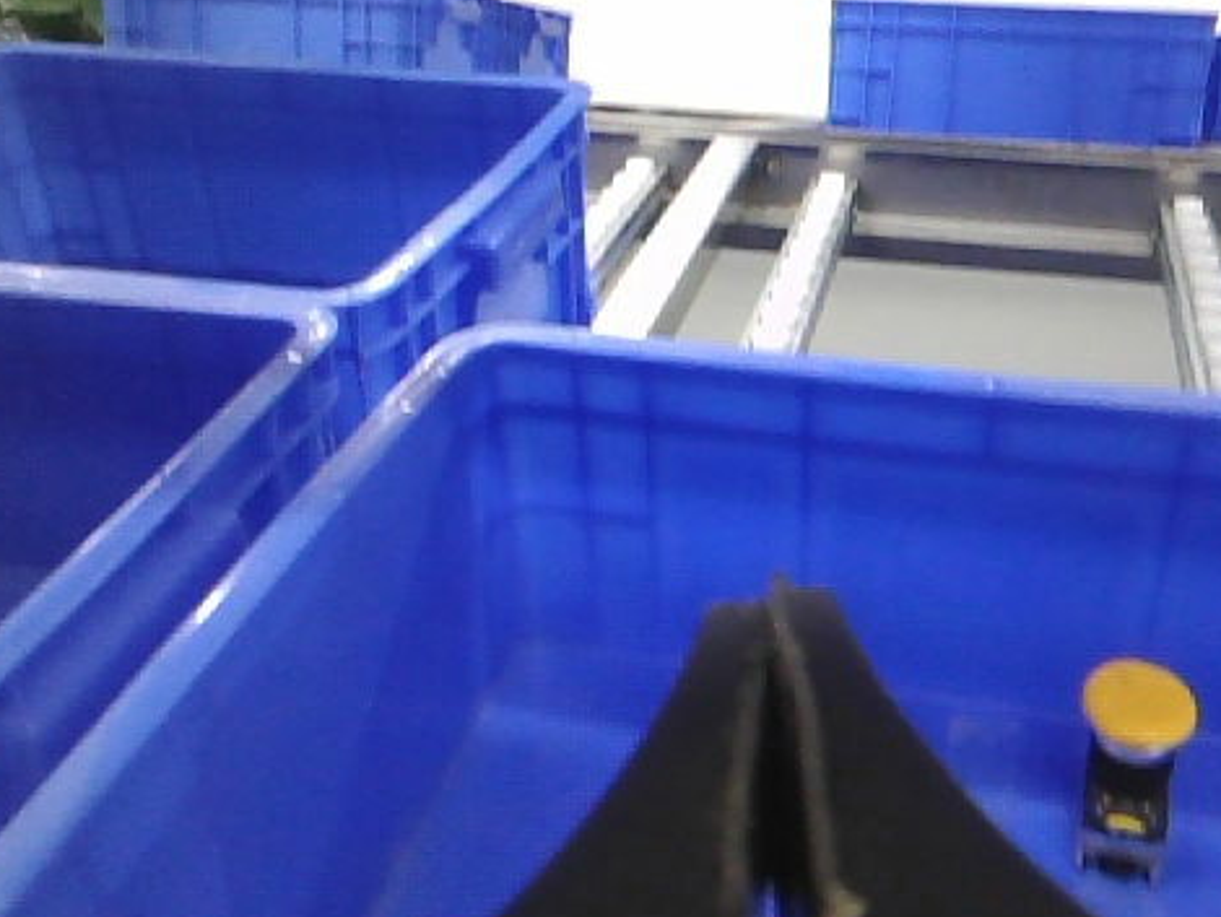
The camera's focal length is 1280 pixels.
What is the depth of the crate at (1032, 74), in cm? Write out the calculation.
True size ≈ 41.6 cm
Opposite edges: (831, 64), (1207, 81)
Size in pixels = √((1207 - 831)² + (81 - 64)²) = 376 px
Distance = focal length × true size / size in pixels = 1280 × 41.6 / 376 = 141.6 cm
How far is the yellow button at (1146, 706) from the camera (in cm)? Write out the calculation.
True size ≈ 3.8 cm
Opposite edges: (1084, 706), (1196, 706)
Size in pixels = 1196 - 1084 = 112 px
Distance = focal length × true size / size in pixels = 1280 × 3.8 / 112 = 43.4 cm
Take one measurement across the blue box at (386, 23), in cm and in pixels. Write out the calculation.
True size ≈ 65.1 cm
Opposite edges: (105, 3), (566, 37)
Size in pixels = √((566 - 105)² + (37 - 3)²) = 462 px
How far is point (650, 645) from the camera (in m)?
0.563
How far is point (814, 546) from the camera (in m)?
0.520
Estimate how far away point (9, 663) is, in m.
0.351
